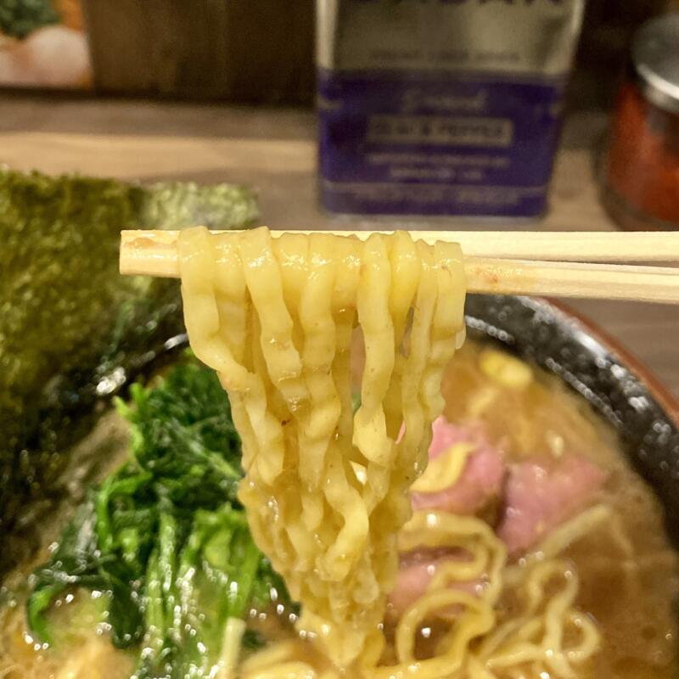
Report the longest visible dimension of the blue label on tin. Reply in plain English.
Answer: Maybe 0.093 m.
